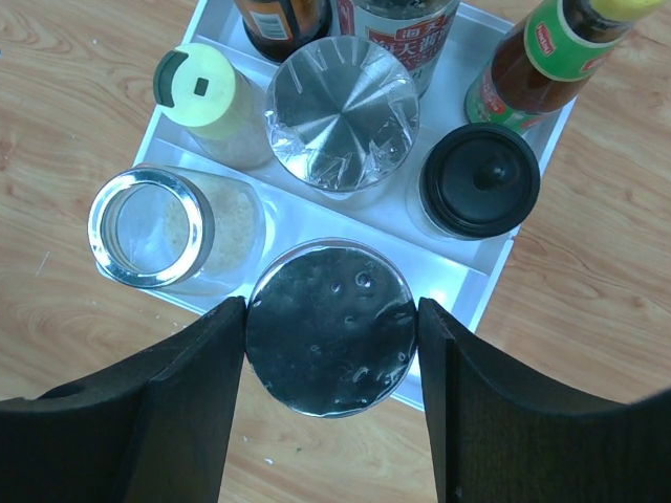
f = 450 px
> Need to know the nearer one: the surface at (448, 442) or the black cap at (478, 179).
the surface at (448, 442)
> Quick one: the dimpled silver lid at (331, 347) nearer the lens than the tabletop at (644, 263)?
yes
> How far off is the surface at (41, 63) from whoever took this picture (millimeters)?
~371 mm
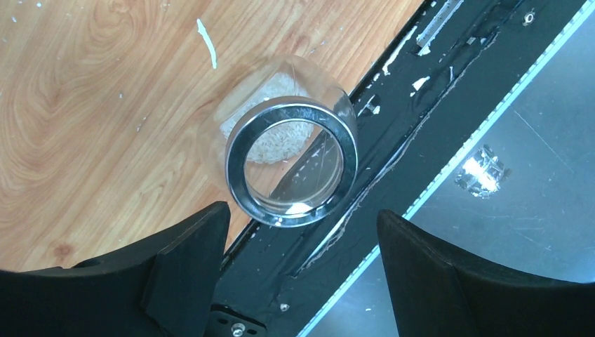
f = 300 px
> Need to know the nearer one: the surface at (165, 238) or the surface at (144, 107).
the surface at (165, 238)
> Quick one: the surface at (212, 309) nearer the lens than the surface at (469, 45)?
no
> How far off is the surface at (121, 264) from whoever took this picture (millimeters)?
~71 mm
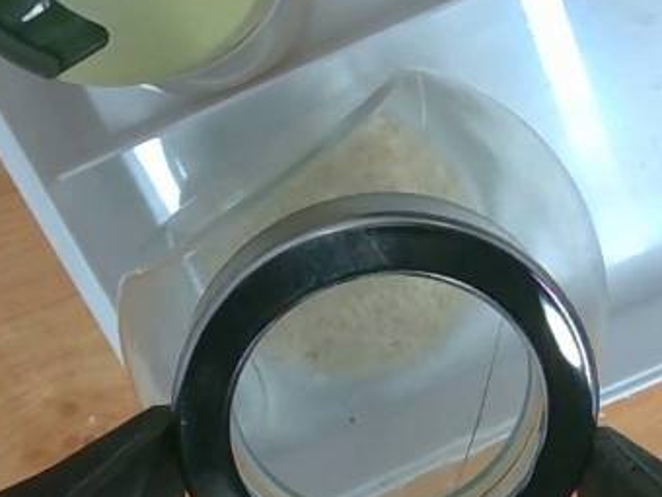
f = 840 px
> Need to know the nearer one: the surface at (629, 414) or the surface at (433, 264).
the surface at (433, 264)
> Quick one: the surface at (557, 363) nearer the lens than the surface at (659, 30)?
yes
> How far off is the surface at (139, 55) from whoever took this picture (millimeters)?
~114 mm
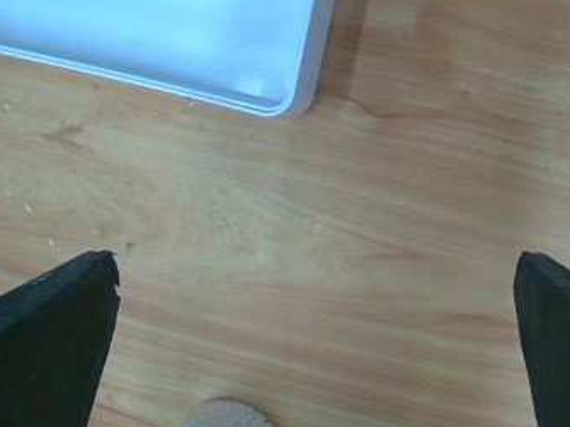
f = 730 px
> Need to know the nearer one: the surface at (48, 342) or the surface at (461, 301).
the surface at (48, 342)
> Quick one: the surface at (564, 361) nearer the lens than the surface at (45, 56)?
yes
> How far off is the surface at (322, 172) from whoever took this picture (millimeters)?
~351 mm
